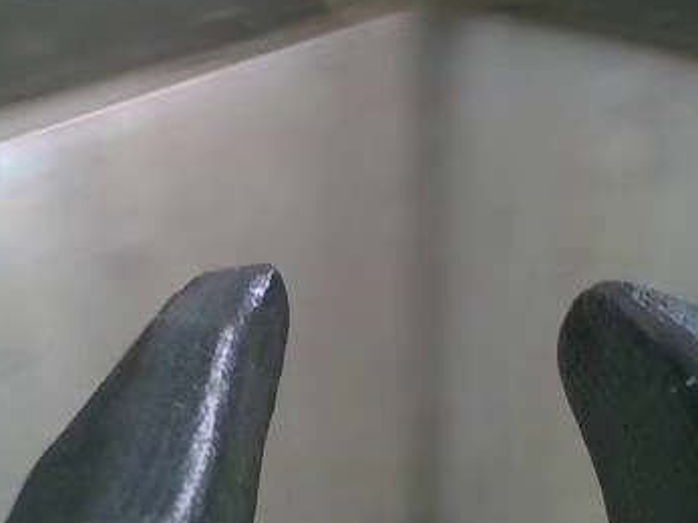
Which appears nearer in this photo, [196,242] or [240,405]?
[240,405]

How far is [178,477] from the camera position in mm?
62

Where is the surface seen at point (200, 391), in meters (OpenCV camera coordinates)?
(-0.012, 0.011, 0.070)

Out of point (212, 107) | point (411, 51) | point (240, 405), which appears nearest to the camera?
point (240, 405)

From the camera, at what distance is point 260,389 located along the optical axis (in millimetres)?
85

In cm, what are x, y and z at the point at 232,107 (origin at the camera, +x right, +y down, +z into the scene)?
(-7.5, -9.9, 53.2)

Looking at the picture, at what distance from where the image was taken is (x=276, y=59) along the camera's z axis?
21.39 inches

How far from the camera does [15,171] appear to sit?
0.45 meters

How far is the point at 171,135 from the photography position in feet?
1.67

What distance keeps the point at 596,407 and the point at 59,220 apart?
0.43m

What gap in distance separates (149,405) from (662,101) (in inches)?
21.75

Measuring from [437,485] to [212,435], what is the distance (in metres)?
0.87

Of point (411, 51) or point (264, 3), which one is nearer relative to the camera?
point (264, 3)

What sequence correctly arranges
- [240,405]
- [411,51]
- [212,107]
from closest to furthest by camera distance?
[240,405]
[212,107]
[411,51]

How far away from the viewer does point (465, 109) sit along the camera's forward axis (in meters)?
0.69

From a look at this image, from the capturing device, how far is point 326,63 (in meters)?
0.57

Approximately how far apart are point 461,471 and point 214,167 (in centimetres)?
53.3

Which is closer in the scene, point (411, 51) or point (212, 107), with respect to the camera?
point (212, 107)

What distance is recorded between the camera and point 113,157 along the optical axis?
48.5 centimetres

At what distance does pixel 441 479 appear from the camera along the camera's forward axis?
909 millimetres

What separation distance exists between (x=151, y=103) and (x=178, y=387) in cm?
44.4

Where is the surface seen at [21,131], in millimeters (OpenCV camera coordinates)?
(-175, -69, 443)

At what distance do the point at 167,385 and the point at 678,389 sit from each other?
4.5 centimetres
